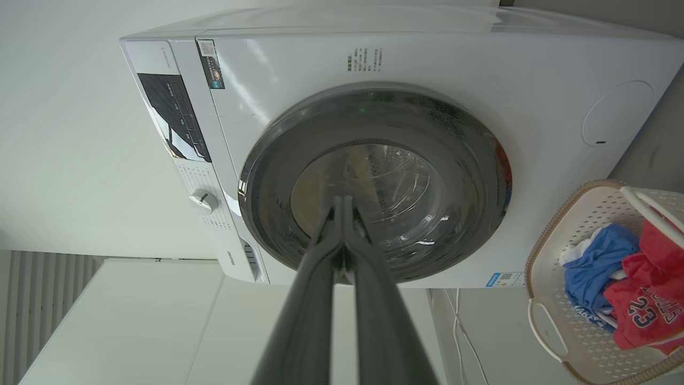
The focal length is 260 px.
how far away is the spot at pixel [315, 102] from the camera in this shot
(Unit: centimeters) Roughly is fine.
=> 36 centimeters.
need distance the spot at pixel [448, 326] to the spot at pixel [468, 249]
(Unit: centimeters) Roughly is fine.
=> I'd say 98 centimeters.
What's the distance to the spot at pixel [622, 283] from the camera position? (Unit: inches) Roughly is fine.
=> Depth: 15 inches.
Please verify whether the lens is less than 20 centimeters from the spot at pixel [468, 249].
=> No
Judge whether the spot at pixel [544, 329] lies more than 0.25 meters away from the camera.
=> Yes
